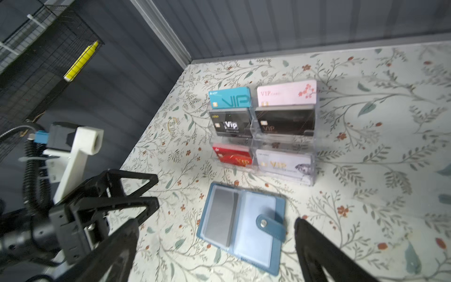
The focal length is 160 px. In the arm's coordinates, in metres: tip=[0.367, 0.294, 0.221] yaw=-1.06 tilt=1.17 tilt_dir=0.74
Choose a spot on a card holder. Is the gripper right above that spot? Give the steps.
Card holder: at (242, 219)
Spot straight below the gripper: (280, 248)
Offset right in the image: about -0.055 m
Offset up in the image: about 0.042 m
Image right, in the arm's axes = (cos(yaw), sin(yaw)) = (cos(-1.06), sin(-1.06)) = (0.489, -0.872)
Image up, in the arm's axes = (-sin(yaw), cos(yaw)) = (0.872, 0.489)
Move = offset right * image right + offset up * image up = -0.055 * (0.489, -0.872) + 0.042 * (0.872, 0.489) = (0.010, 0.068) m
New position = tip + move = (0.367, 0.294) + (0.010, 0.068) = (0.377, 0.362) m
Length of the move = sqrt(0.010^2 + 0.068^2) = 0.069 m
Lined up (within 0.02 m)? 0.069 >= 0.02, so no
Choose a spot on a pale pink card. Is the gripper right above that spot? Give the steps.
Pale pink card: at (292, 93)
Spot straight below the gripper: (280, 248)
Offset right in the image: about 0.079 m
Offset up in the image: about 0.174 m
Image right, in the arm's axes = (cos(yaw), sin(yaw)) = (cos(-1.06), sin(-1.06)) = (0.489, -0.872)
Image up, in the arm's axes = (-sin(yaw), cos(yaw)) = (0.872, 0.489)
Move = offset right * image right + offset up * image up = 0.079 * (0.489, -0.872) + 0.174 * (0.872, 0.489) = (0.190, 0.016) m
New position = tip + move = (0.367, 0.294) + (0.190, 0.016) = (0.557, 0.310) m
Length of the move = sqrt(0.190^2 + 0.016^2) = 0.191 m
Lined up (within 0.02 m)? 0.191 >= 0.02, so no
